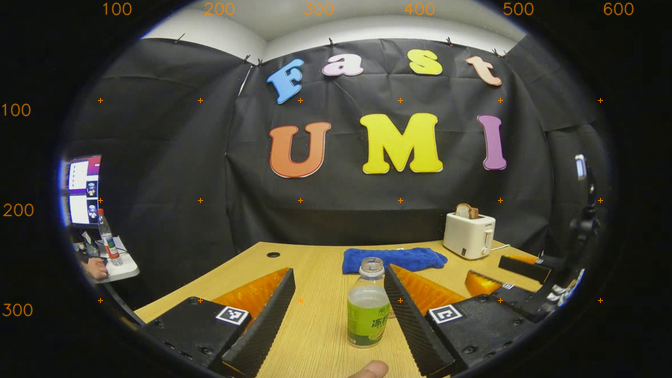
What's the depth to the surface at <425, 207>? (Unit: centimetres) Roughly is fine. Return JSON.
{"estimate_cm": 65}
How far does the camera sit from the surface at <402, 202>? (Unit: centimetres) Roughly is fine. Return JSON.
{"estimate_cm": 66}
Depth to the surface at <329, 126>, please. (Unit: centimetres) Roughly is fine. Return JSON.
{"estimate_cm": 72}
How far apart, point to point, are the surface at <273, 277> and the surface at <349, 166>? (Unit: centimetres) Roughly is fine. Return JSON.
{"estimate_cm": 61}
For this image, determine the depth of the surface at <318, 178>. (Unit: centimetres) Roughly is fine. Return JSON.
{"estimate_cm": 72}
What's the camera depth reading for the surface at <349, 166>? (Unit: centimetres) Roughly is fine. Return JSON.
{"estimate_cm": 70}
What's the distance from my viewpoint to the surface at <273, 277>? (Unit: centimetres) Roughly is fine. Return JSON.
{"estimate_cm": 12}
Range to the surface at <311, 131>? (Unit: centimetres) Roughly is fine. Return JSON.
{"estimate_cm": 74}
